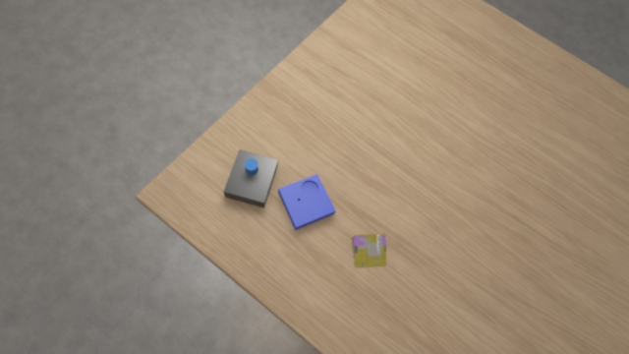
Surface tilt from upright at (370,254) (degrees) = 66
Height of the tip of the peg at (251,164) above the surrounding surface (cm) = 2
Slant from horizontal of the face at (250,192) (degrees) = 1
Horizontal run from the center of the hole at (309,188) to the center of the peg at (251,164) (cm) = 11
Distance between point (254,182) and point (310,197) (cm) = 10
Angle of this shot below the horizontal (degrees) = 65
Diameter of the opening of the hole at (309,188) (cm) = 3
